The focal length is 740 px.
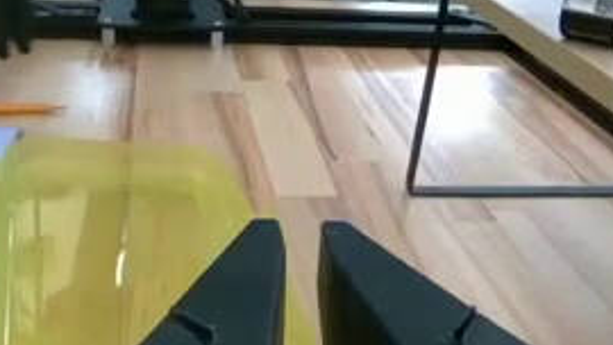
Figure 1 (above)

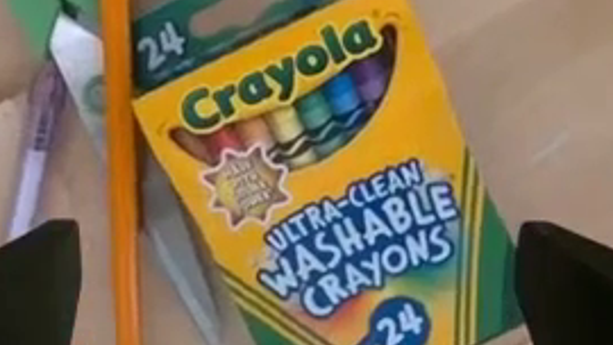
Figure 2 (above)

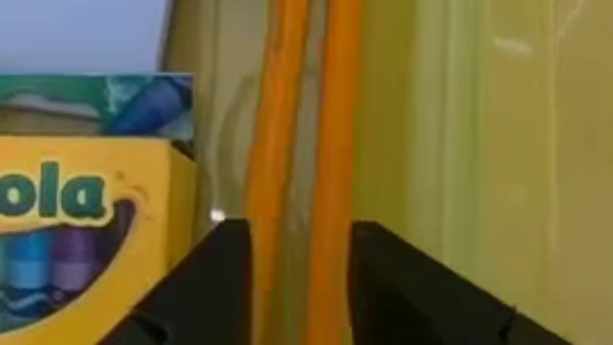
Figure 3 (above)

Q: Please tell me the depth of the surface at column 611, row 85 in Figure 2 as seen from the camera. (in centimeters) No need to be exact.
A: 22
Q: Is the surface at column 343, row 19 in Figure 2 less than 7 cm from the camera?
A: No
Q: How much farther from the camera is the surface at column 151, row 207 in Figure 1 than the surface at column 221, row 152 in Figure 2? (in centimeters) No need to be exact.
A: 27
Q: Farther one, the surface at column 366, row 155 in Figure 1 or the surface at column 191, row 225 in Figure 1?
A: surface at column 366, row 155 in Figure 1
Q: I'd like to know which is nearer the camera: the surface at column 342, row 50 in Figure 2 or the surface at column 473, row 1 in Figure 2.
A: surface at column 342, row 50 in Figure 2
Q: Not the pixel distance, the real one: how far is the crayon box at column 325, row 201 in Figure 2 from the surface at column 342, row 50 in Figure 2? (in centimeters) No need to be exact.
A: 4
